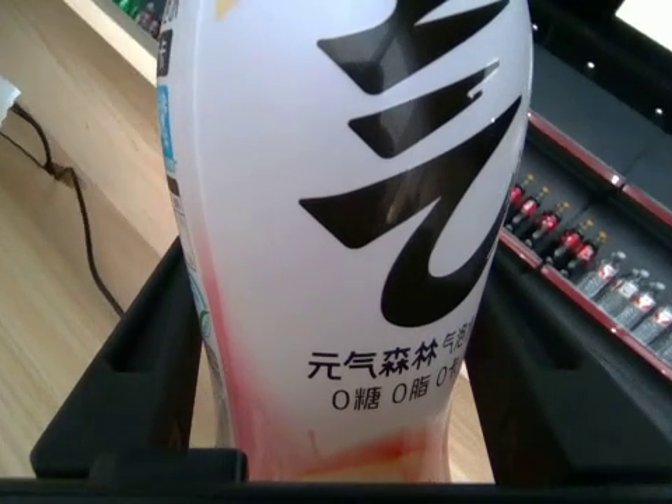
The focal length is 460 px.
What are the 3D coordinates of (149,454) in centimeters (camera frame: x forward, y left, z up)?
(6.3, 2.6, -2.9)

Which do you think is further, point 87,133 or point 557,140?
point 557,140

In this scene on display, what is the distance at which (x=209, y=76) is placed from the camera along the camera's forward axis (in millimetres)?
62

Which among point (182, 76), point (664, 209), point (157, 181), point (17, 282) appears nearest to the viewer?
point (182, 76)

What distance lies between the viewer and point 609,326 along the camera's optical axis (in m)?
1.63

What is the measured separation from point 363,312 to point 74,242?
385mm

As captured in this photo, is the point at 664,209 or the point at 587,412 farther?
the point at 664,209

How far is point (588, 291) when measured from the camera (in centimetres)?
167.4

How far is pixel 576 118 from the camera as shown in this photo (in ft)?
6.04

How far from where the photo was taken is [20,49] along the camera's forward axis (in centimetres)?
54.1

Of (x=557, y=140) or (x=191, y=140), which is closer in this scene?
(x=191, y=140)

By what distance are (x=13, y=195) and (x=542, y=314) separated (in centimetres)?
43.1

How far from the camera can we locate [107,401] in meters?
0.07

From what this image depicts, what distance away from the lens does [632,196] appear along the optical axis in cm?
164.3

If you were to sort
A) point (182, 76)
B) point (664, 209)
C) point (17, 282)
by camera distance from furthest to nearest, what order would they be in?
point (664, 209), point (17, 282), point (182, 76)

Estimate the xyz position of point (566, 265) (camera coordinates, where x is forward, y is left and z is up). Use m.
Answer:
(1.705, -0.807, -0.049)

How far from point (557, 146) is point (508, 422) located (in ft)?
6.19

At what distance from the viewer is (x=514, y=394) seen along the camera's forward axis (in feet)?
0.28

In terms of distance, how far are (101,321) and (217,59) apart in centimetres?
31.7

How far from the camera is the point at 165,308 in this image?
0.09 metres

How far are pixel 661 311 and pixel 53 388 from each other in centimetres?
187.7

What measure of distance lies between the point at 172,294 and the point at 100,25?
424 millimetres

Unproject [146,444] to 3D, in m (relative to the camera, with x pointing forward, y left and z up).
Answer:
(0.064, 0.028, -0.028)
